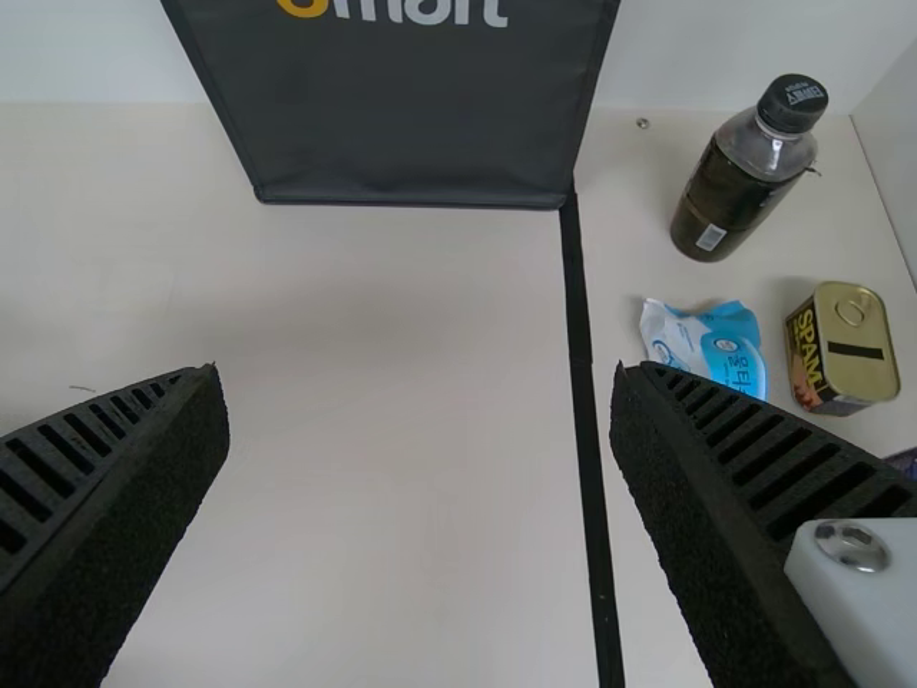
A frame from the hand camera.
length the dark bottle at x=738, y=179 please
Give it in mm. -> I make the dark bottle at x=738, y=179 about 170 millimetres.
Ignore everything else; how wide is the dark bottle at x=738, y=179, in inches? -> Maybe 2.9 inches.
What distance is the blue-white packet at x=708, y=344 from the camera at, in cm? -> The depth is 43.1 centimetres.
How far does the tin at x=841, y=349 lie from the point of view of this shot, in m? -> About 0.443 metres.
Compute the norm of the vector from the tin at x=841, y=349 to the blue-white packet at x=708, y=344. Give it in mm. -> Roughly 113 millimetres in a straight line.
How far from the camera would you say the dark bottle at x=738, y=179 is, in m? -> It's 0.435 metres away.
